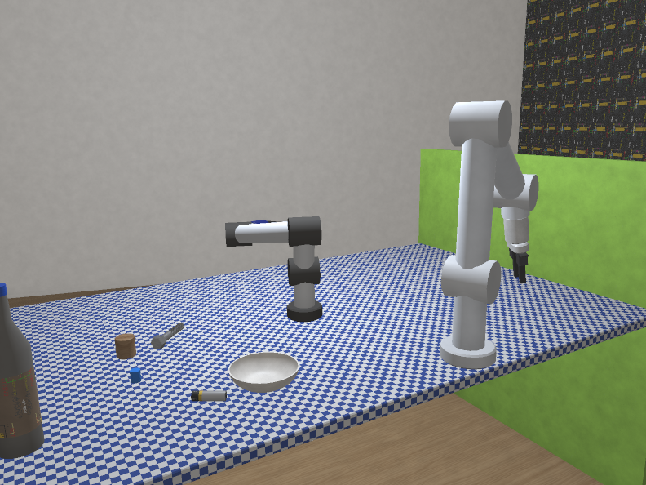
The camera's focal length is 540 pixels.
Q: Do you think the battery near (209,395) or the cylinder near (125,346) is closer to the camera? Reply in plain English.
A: The battery is in front.
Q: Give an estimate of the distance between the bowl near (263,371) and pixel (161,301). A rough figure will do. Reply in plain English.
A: The distance is about 0.6 meters.
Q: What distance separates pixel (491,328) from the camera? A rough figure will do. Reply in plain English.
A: Depth: 1.5 meters.
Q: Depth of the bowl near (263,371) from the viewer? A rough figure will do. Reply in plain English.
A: Estimated at 1.2 meters.
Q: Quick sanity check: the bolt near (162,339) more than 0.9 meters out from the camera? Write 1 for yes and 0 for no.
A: 1
